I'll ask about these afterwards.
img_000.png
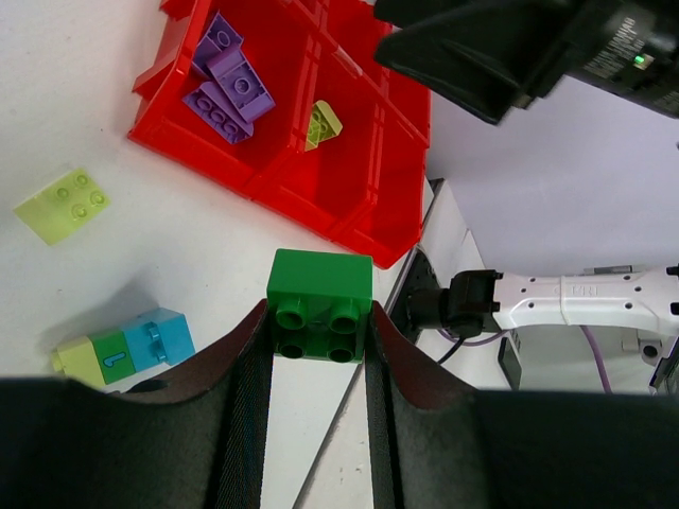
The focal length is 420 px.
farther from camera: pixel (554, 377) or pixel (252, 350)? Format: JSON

{"answer": "pixel (554, 377)"}

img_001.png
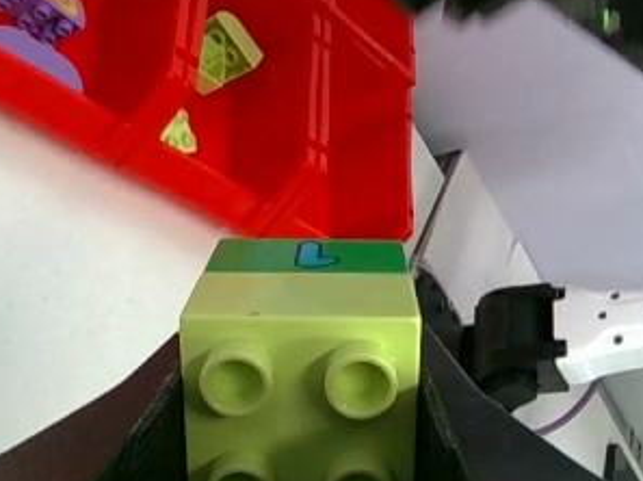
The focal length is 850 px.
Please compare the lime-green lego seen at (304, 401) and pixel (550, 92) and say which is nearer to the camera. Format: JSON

{"answer": "lime-green lego seen at (304, 401)"}

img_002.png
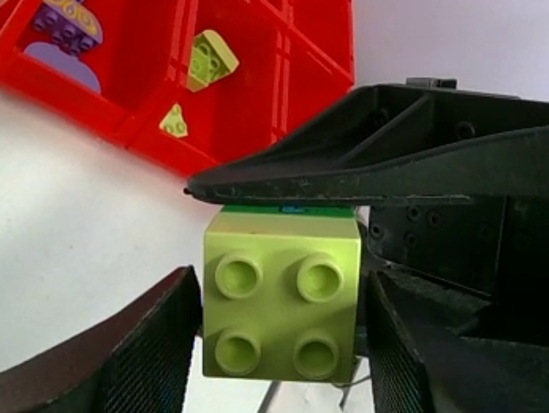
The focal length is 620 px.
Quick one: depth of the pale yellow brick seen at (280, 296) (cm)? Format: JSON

{"answer_cm": 12.8}

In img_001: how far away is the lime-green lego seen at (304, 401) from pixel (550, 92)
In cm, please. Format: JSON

{"answer_cm": 78.3}

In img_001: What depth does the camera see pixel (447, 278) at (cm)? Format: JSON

{"answer_cm": 82.3}

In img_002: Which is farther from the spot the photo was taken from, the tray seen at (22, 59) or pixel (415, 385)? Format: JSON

{"answer": "tray seen at (22, 59)"}

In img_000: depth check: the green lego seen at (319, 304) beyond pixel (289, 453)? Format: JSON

{"answer": false}

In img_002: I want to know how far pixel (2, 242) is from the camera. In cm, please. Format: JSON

{"answer_cm": 42.4}

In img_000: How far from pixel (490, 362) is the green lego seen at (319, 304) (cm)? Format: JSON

{"answer_cm": 89.9}

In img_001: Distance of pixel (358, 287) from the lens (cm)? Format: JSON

{"answer_cm": 11.6}

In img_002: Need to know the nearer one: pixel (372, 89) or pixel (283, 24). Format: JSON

{"answer": "pixel (372, 89)"}

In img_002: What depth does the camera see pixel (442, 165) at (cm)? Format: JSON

{"answer_cm": 14.7}

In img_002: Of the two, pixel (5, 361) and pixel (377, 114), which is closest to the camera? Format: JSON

{"answer": "pixel (377, 114)"}

